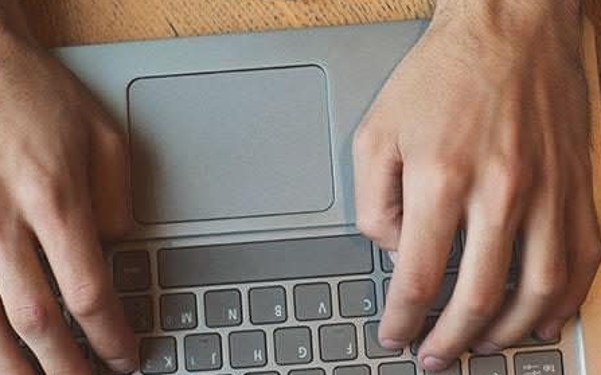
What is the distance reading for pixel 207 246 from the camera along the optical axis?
0.59 meters

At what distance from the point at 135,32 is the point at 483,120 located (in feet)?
0.70

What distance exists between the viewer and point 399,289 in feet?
1.77

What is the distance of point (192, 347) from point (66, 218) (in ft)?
0.32

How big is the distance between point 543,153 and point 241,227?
0.17 m

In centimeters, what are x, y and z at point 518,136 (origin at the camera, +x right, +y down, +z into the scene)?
(12, -3, 55)

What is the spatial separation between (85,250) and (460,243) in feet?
0.66

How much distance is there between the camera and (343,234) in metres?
0.58

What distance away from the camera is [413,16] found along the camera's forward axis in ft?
2.02

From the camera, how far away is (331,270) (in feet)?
1.90

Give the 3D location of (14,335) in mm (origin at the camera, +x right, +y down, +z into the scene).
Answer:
(-153, 79, 584)

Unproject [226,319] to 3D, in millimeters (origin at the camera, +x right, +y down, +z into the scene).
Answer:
(-40, 72, 580)

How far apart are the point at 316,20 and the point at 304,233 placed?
0.13 meters

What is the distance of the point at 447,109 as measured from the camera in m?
0.56

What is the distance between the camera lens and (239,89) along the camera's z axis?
1.96 feet

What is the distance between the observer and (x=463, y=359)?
0.57m

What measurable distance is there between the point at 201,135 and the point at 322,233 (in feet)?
0.29

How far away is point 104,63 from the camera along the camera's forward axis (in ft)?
2.01
